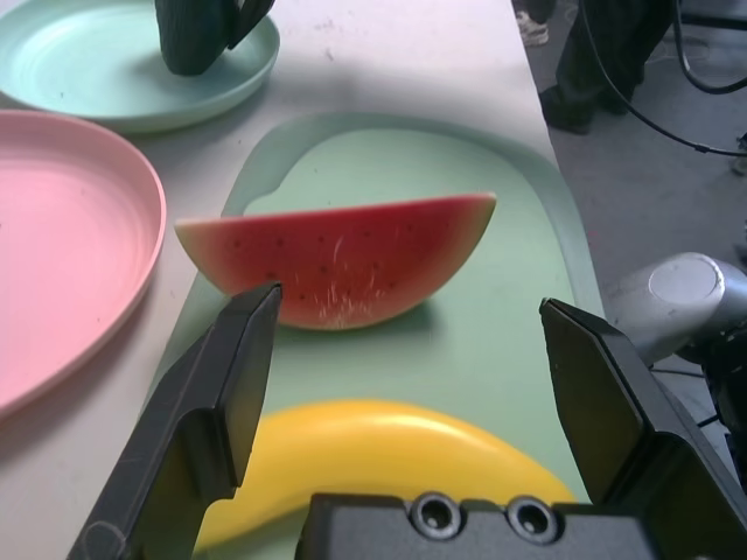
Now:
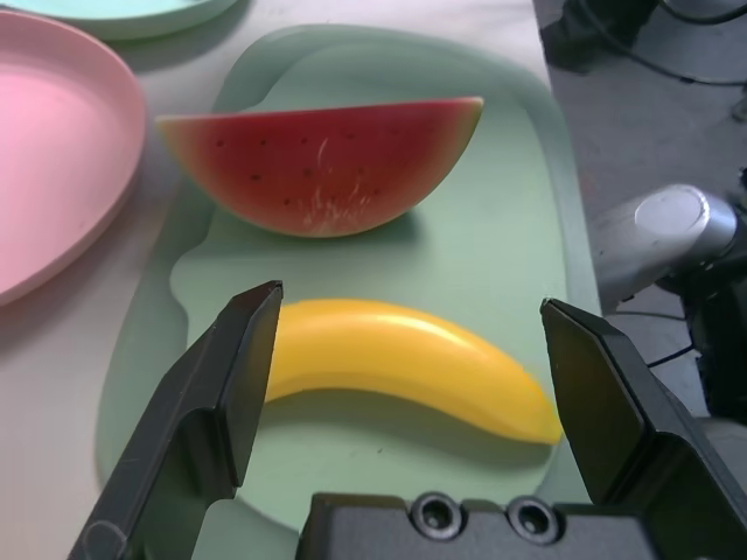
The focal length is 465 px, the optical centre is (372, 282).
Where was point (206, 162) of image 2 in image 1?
[222, 262]
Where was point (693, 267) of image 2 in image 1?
[714, 337]
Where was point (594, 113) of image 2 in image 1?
[597, 174]
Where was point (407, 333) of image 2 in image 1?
[428, 438]
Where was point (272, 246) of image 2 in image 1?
[286, 336]
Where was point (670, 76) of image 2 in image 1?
[668, 137]
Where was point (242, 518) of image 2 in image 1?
out of view
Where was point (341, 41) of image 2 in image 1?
[352, 127]
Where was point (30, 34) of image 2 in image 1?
[60, 133]
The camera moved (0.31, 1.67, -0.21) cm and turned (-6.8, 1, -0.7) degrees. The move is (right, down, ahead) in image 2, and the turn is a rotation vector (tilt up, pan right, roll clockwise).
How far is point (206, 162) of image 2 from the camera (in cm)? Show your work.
In image 1: (222, 262)
Lens distortion: small
With the camera's turn undone = (222, 262) rotated by (6.8, -1, 0.7) degrees = (212, 204)
Disparity in y = 204 - 162 = 42 px
Pixels from centre = 204 - 282 = -78 px
Depth = (focal length * move down - pixels from centre * move ahead) / disparity = (465 * 1.67 - (-78) * (-0.21)) / 42 = (776.55 - 16.38) / 42 = 760.17 / 42 = 18.1 cm
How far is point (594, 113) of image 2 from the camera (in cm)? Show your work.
In image 1: (597, 174)
Lens distortion: small
With the camera's turn undone = (597, 174) rotated by (6.8, -1, 0.7) degrees = (596, 118)
Disparity in y = 118 - 113 = 5 px, too small to triangulate
Depth by eye ~ 127.9 cm
